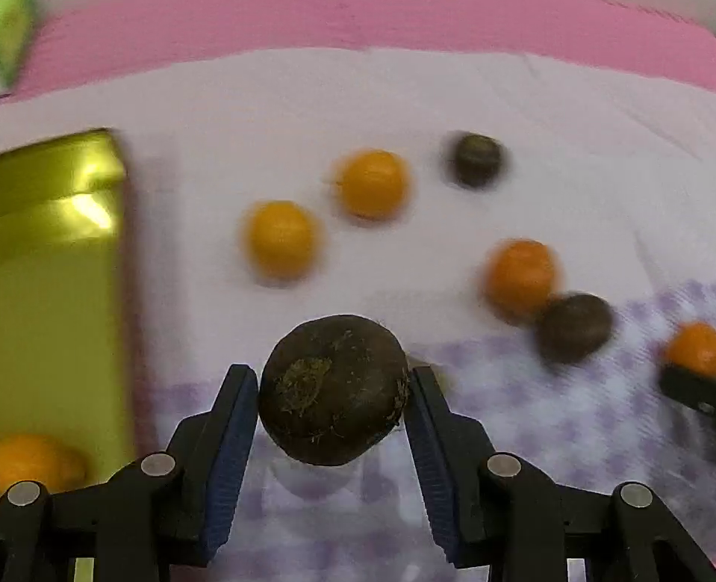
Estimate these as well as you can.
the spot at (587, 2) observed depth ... 0.431 m.
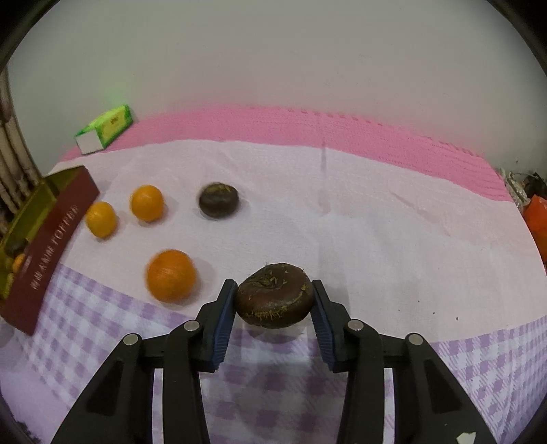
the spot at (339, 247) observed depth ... 0.168 m.
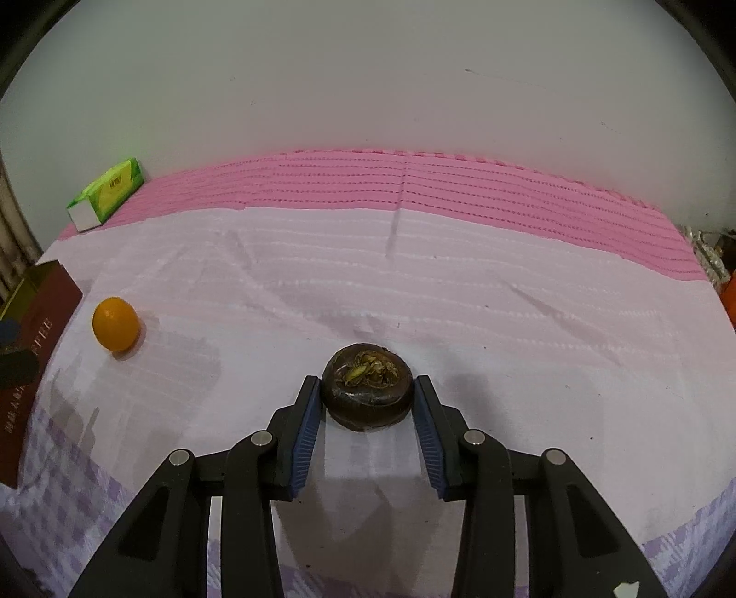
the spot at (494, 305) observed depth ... 0.154 m.
